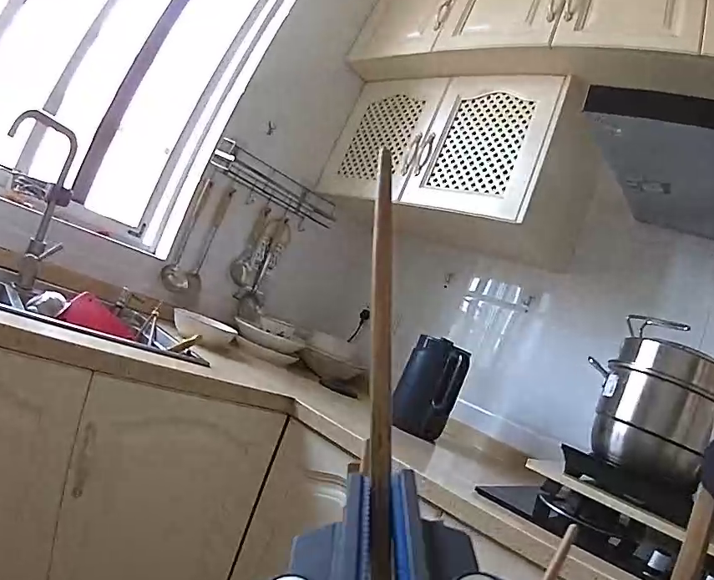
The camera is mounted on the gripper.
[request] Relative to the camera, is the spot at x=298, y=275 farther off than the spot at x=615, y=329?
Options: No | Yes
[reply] Yes
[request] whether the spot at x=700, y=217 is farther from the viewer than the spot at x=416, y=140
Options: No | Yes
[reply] No
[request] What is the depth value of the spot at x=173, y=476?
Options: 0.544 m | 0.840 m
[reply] 0.840 m
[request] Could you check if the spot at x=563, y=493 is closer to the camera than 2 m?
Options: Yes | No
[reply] Yes
